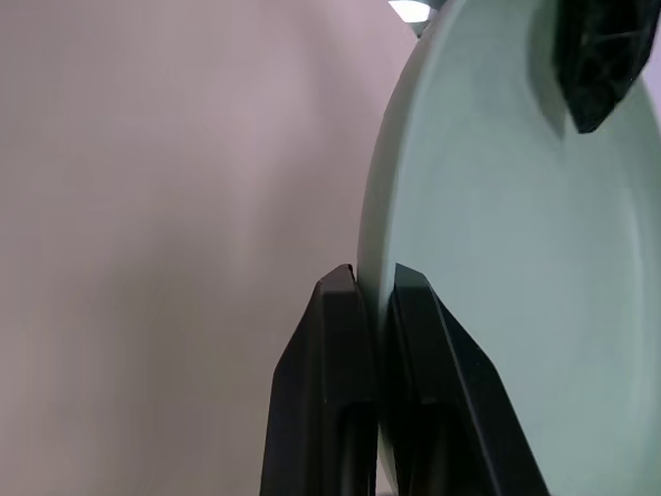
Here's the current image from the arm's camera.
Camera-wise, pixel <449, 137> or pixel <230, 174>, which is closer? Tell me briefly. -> Pixel <449, 137> is closer.
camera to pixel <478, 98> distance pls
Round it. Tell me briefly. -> Looks like 13 cm.
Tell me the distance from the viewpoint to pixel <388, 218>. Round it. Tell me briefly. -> The depth is 8 cm.
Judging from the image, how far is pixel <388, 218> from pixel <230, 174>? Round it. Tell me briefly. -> About 16 cm.
